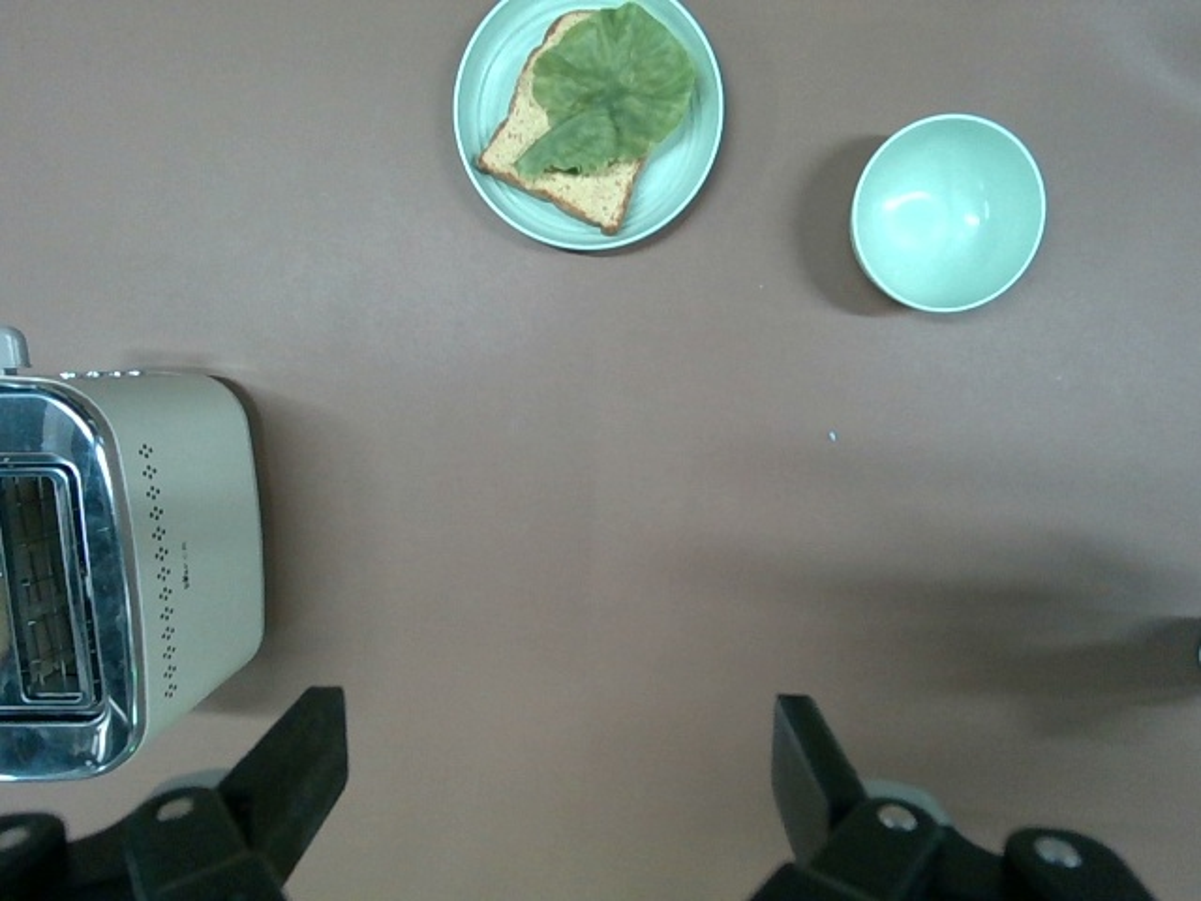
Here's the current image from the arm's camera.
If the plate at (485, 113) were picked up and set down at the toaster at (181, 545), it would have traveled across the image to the left.
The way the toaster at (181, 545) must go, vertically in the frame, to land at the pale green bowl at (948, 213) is up.
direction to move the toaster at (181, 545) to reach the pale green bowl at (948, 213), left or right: right
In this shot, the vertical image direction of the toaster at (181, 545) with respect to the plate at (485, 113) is down.
